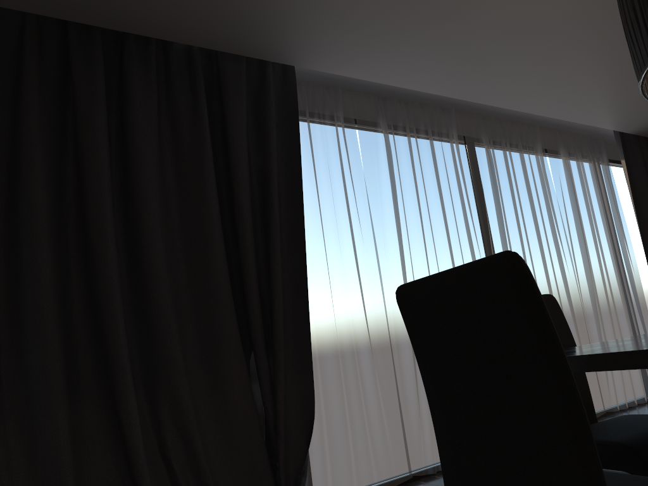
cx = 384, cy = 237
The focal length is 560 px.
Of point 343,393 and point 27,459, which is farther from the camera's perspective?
point 343,393

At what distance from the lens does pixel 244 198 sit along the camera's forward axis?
3.07 m

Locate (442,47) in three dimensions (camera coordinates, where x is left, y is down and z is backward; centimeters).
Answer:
(-33, -111, -324)

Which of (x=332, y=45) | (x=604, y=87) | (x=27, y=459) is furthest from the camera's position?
(x=604, y=87)

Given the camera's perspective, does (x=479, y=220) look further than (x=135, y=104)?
Yes

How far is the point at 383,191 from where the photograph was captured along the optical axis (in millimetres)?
3990

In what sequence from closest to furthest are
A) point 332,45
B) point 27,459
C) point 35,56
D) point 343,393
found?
point 27,459, point 35,56, point 332,45, point 343,393

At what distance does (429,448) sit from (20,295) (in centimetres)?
251

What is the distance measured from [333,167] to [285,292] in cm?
99

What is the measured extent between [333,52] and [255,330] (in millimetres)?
1594

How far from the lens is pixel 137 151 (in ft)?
9.11

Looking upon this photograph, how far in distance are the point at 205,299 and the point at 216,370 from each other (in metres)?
0.36

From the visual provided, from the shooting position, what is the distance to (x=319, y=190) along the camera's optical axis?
12.1 feet

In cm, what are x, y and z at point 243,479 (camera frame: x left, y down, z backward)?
(71, 120, -277)

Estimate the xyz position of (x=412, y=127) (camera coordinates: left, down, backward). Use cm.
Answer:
(-21, -85, -430)

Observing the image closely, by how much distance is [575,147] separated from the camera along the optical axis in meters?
5.57

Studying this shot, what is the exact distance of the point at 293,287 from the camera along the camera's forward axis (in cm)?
322

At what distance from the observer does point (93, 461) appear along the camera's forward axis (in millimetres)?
2335

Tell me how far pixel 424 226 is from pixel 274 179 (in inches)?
53.1

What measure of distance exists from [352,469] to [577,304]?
8.80 feet

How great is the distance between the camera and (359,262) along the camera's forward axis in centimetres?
371

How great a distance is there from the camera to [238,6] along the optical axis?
2.61 meters
